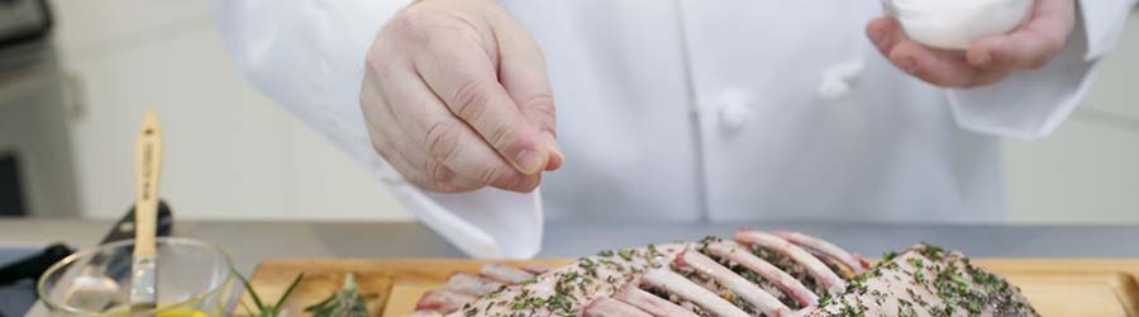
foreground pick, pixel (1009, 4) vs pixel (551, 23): Pixel (1009, 4)
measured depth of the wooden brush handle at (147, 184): 4 ft
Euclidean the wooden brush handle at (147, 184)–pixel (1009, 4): 2 ft
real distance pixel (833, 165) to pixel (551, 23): 1 ft
